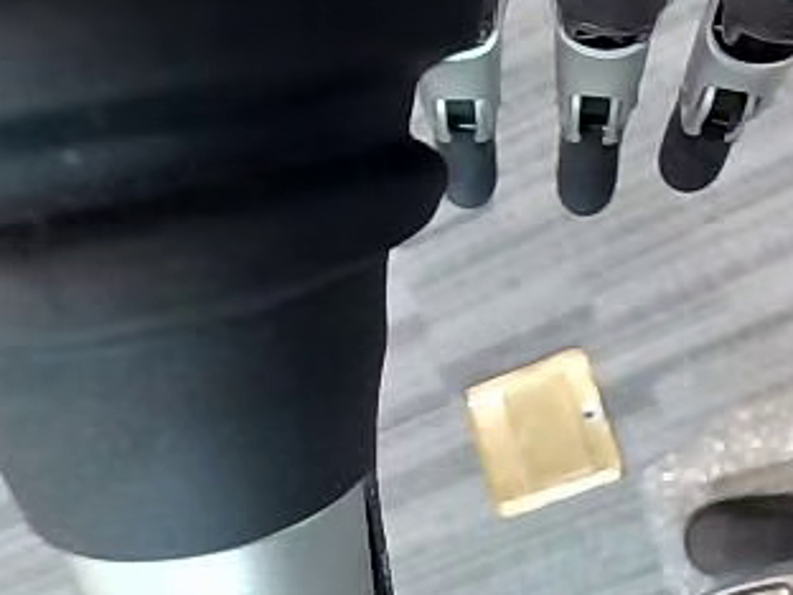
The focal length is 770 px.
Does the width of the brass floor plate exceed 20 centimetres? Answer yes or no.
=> no
